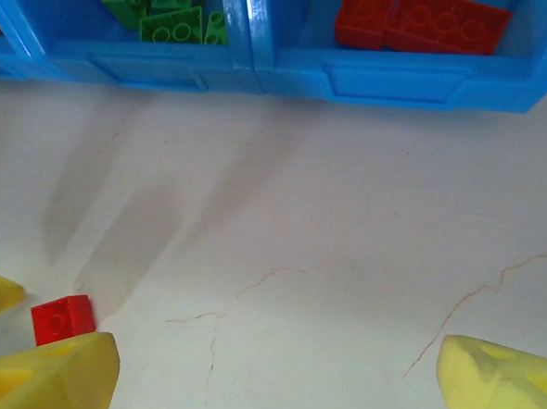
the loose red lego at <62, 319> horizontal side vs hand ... Left
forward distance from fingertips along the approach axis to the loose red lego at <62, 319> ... 11.8 centimetres
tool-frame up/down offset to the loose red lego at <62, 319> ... Down 9.7 centimetres
